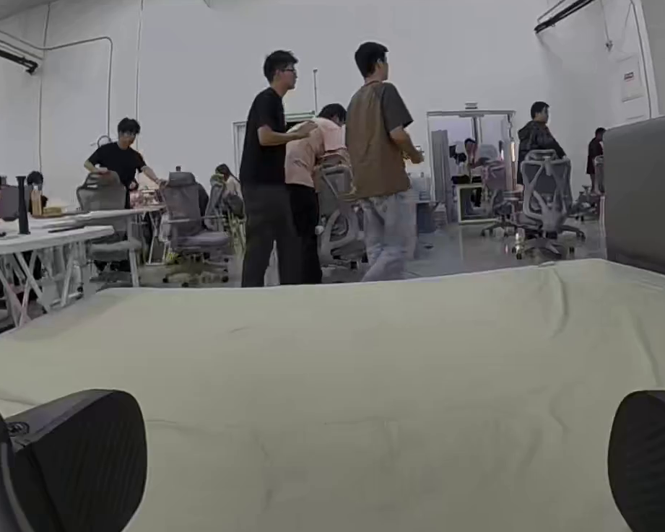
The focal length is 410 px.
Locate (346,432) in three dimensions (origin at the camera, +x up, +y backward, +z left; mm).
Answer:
(-241, -568, -16)

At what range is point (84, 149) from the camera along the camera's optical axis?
702.2 centimetres

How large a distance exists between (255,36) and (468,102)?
13.640ft

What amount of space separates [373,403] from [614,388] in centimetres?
38.7

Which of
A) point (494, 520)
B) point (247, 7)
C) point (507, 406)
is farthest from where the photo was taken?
point (247, 7)

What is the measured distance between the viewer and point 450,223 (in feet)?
23.608

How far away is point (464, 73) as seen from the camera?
667.3 centimetres

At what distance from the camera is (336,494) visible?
1.444 ft

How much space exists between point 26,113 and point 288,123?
589.7cm

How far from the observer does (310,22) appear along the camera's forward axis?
6.568 metres

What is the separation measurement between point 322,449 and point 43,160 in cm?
915.7

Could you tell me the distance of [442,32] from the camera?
6.528 meters

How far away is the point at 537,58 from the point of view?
257.05 inches

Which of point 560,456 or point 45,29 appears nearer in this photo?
point 560,456

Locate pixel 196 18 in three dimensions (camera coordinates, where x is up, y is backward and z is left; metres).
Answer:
(4.547, -6.568, 2.722)

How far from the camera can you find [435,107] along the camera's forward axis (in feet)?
22.379

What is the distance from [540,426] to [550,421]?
2.0cm

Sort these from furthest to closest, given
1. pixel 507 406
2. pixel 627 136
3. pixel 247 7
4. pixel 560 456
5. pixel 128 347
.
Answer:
pixel 247 7 → pixel 627 136 → pixel 128 347 → pixel 507 406 → pixel 560 456

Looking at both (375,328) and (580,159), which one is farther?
(580,159)

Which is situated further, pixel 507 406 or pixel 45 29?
pixel 45 29

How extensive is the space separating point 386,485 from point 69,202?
8.728m

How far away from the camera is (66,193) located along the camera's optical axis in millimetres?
7173

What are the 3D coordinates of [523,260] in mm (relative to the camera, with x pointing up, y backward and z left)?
(12, -3941, -1949)
